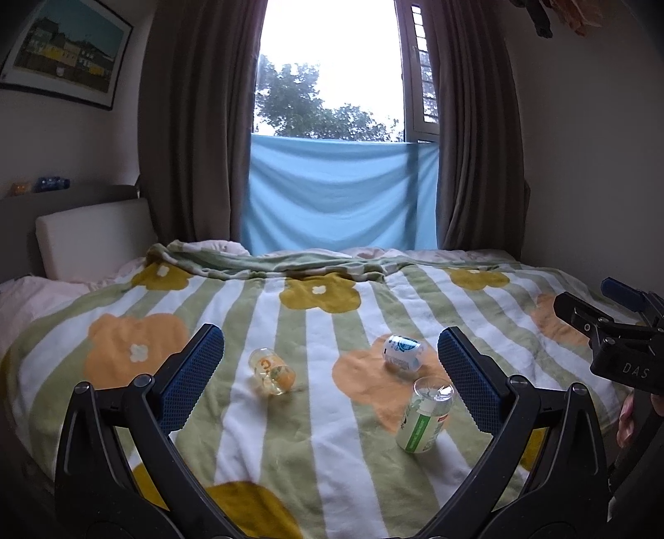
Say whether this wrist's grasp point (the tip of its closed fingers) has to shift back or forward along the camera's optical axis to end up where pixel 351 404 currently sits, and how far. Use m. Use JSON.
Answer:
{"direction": "forward", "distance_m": 0.239}

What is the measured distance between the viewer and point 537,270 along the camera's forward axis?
792mm

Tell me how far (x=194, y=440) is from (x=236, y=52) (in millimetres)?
1420

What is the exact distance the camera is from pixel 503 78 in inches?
40.97

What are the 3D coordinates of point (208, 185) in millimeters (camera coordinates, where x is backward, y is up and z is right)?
(-1013, 310, -548)

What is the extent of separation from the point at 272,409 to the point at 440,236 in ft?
4.140

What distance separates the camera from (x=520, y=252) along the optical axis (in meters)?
1.253

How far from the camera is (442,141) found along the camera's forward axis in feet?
3.889

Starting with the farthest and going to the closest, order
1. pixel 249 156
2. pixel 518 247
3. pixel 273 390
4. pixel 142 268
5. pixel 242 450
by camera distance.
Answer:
1. pixel 518 247
2. pixel 249 156
3. pixel 142 268
4. pixel 273 390
5. pixel 242 450

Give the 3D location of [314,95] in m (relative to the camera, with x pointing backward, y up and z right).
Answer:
(-1.216, 0.876, -0.101)

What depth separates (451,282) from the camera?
2.562 ft

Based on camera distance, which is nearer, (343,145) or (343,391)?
(343,391)

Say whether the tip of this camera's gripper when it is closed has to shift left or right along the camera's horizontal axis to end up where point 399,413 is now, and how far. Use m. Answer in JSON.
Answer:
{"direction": "right", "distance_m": 0.109}

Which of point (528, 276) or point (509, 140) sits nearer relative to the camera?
point (528, 276)

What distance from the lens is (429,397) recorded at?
26.8 centimetres

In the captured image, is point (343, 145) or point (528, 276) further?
point (343, 145)

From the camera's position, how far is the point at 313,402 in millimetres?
376

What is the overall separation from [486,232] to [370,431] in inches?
52.86

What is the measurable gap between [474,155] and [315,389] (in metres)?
1.311

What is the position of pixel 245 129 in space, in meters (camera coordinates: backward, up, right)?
(-1.044, 0.584, -0.404)

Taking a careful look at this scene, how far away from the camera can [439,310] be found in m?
0.666

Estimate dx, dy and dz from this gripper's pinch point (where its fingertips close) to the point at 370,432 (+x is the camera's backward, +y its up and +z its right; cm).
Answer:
(-18.4, -23.1, 5.7)

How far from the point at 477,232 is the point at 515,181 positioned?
42.2 cm

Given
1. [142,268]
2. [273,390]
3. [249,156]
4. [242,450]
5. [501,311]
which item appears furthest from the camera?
[249,156]

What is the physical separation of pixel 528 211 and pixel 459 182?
0.510 meters

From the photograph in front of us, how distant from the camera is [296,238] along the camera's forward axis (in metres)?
1.354

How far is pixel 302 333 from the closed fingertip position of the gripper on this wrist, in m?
0.484
